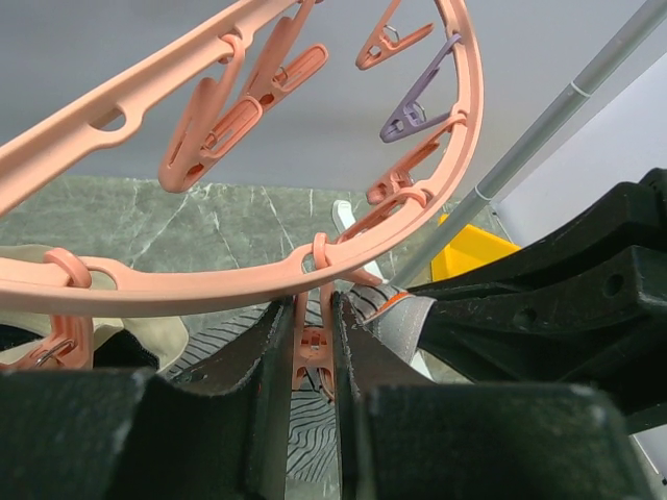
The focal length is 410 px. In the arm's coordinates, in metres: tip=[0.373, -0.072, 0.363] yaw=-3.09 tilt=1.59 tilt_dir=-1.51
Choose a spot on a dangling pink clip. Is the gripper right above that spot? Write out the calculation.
Dangling pink clip: at (66, 348)
Where the gripper would land: (315, 301)
Error right in the picture ≈ -0.073 m
Error up in the picture ≈ -0.025 m
Picture right, in the arm's axes = (cos(yaw), sin(yaw)) = (cos(-3.09), sin(-3.09)) = (-0.999, -0.052)
Picture up, in the arm's axes = (-sin(yaw), cos(yaw)) = (0.052, -0.999)
Move = error right * picture right + error up * picture up = -0.073 * (-0.999, -0.052) + (-0.025) * (0.052, -0.999) = (0.072, 0.029) m
Goal = tip + move = (0.373, -0.072) + (0.072, 0.029) = (0.445, -0.043) m
Distance to move = sqrt(0.072^2 + 0.029^2) = 0.078 m
Lined up (within 0.02 m)? 0.078 >= 0.02, so no
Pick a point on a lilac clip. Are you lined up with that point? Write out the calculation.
Lilac clip: at (406, 120)
Where the gripper would land: (315, 301)
Error right in the picture ≈ 0.049 m
Error up in the picture ≈ 0.139 m
Picture right, in the arm's axes = (cos(yaw), sin(yaw)) = (cos(-3.09), sin(-3.09)) = (-0.999, -0.052)
Picture up, in the arm's axes = (-sin(yaw), cos(yaw)) = (0.052, -0.999)
Move = error right * picture right + error up * picture up = 0.049 * (-0.999, -0.052) + 0.139 * (0.052, -0.999) = (-0.042, -0.141) m
Goal = tip + move = (0.373, -0.072) + (-0.042, -0.141) = (0.331, -0.213) m
Distance to move = sqrt((-0.042)^2 + (-0.141)^2) = 0.147 m
Lined up (within 0.02 m)? 0.147 >= 0.02, so no
